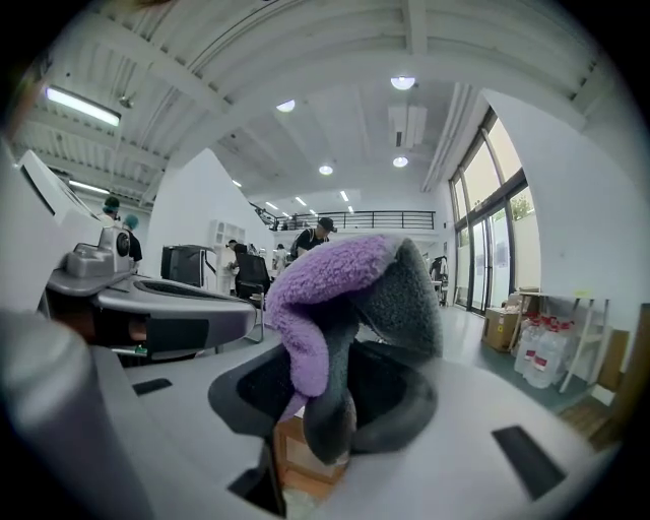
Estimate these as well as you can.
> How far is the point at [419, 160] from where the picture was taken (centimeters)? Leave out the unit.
398.0
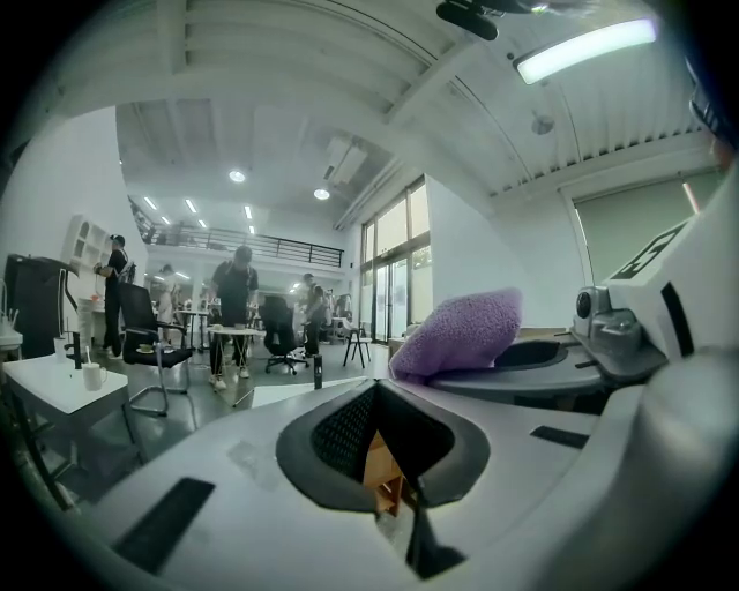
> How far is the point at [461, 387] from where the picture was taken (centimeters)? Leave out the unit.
8.6
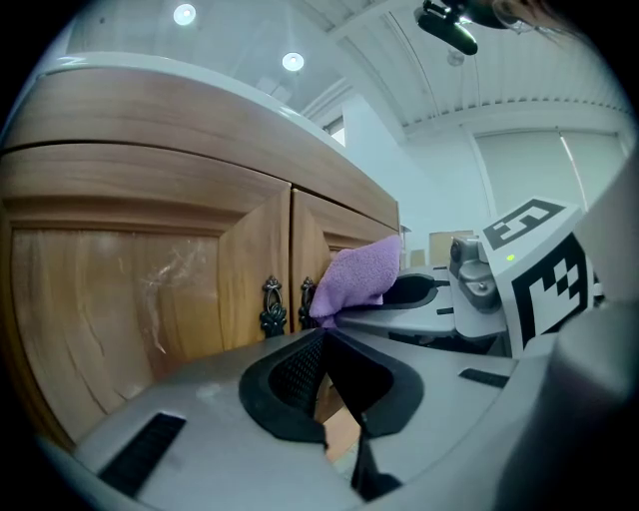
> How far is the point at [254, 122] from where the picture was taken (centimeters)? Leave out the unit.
9.5
